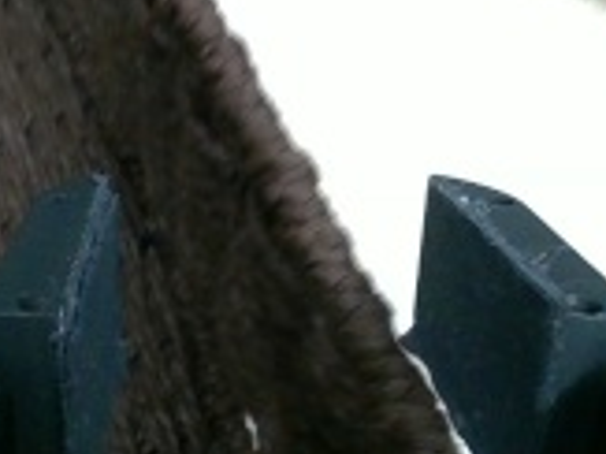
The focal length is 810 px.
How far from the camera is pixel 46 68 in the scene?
0.805ft

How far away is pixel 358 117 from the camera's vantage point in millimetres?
271

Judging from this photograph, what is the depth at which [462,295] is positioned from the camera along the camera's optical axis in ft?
0.32

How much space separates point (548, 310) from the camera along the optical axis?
78 mm

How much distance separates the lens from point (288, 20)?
28.3cm

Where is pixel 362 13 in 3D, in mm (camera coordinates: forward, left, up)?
(289, -20, 76)

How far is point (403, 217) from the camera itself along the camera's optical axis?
259 mm

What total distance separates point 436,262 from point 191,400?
0.404 ft

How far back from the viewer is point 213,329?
0.654 feet

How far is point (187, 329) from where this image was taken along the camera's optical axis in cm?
21.6

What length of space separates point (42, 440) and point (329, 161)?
0.641ft

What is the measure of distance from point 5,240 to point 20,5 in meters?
0.08

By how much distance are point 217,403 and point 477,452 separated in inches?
5.02

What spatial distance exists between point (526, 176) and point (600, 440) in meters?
0.20

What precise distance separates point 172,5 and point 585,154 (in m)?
0.18

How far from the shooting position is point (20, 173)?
0.755ft

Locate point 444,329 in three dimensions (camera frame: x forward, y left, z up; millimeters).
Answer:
(101, -17, -12)

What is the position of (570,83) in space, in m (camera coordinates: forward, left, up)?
(0.291, -0.091, 0.050)
